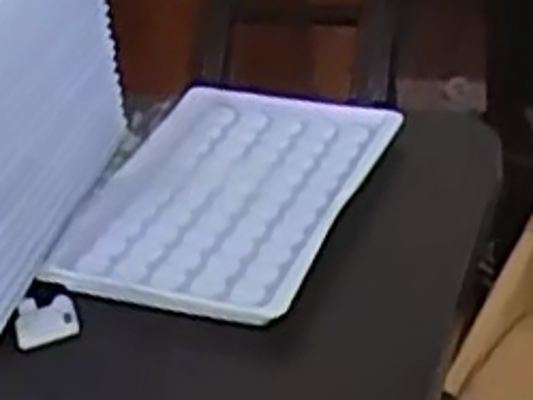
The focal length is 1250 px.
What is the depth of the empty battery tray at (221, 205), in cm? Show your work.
Edge pixels: (37, 276), (402, 116)
True size: about 15.4 cm
Apparent size = sqrt((402 - 37)^2 + (276 - 116)^2) = 399 px
Distance from the camera = focal length * true size / apparent size = 1250 * 15.4 / 399 = 48.2 cm
